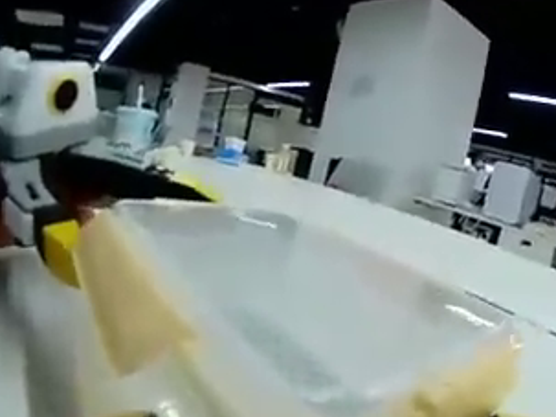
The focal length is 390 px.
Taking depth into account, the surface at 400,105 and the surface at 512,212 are 4 feet apart.
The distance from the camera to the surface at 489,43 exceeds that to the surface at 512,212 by 4 feet.
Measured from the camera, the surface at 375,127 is 11 feet away.
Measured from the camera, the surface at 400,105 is 10 feet away.
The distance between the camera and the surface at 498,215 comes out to 8 feet.
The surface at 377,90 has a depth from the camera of 11 feet.
